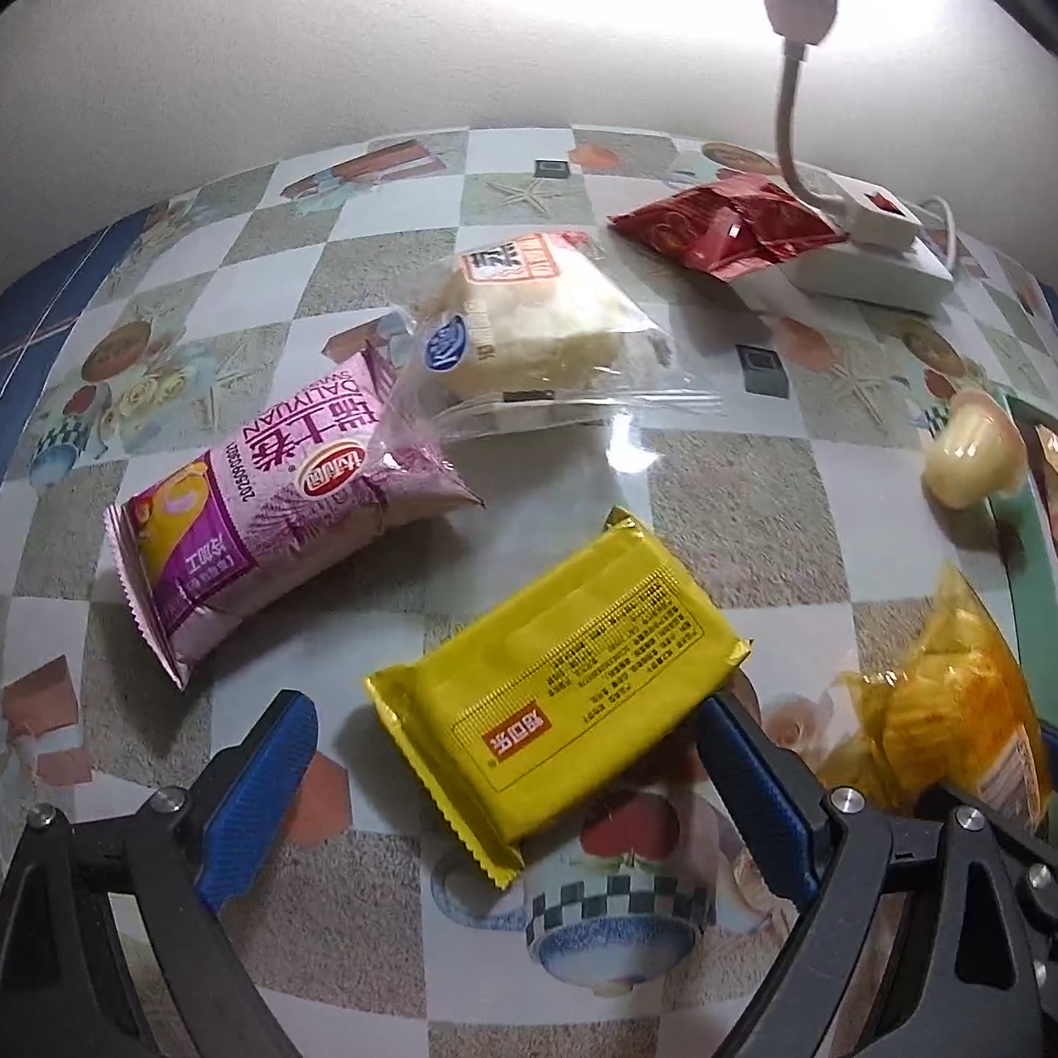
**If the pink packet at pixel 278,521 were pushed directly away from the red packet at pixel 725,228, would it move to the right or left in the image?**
Left.

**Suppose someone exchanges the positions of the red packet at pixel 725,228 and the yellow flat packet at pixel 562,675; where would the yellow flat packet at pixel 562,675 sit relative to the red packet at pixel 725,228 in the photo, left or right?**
Right.

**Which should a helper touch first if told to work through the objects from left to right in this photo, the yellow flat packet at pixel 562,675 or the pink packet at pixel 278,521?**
The pink packet.

